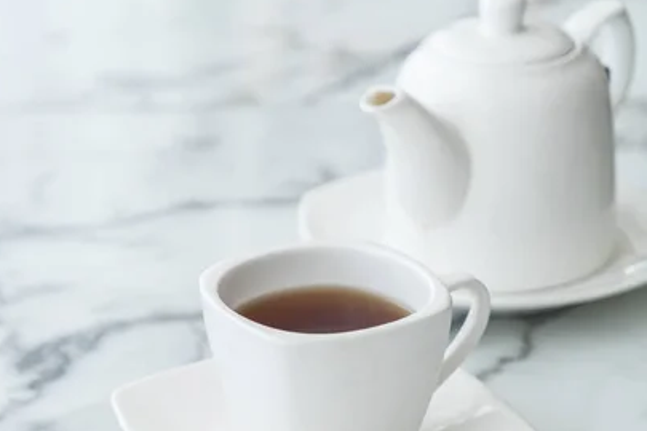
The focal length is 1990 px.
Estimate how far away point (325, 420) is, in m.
0.682
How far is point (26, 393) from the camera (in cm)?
79.5
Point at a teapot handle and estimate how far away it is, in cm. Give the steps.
Pixel: (612, 40)
Edges: (591, 2), (625, 96)
Size in the image = sqrt((625 - 591)**2 + (96 - 2)**2) = 100 px
Physical size ~ 4.4 cm
Distance = focal length * physical size / size in the image = 1990 * 4.4 / 100 = 87.6 cm
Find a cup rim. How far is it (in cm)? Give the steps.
Pixel: (281, 336)
Edges: (202, 288), (448, 294)
Size in the image = sqrt((448 - 202)**2 + (294 - 288)**2) = 246 px
Physical size ~ 8.7 cm
Distance = focal length * physical size / size in the image = 1990 * 8.7 / 246 = 70.4 cm
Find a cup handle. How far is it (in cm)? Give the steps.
Pixel: (468, 324)
Edges: (443, 382), (475, 278)
Size in the image = sqrt((475 - 443)**2 + (382 - 278)**2) = 109 px
Physical size ~ 4.0 cm
Distance = focal length * physical size / size in the image = 1990 * 4.0 / 109 = 73.0 cm
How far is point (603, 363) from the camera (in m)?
0.792
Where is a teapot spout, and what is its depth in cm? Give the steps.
Pixel: (419, 157)
Edges: (384, 86), (449, 219)
Size in the image = sqrt((449 - 384)**2 + (219 - 86)**2) = 148 px
Physical size ~ 5.9 cm
Distance = focal length * physical size / size in the image = 1990 * 5.9 / 148 = 79.3 cm
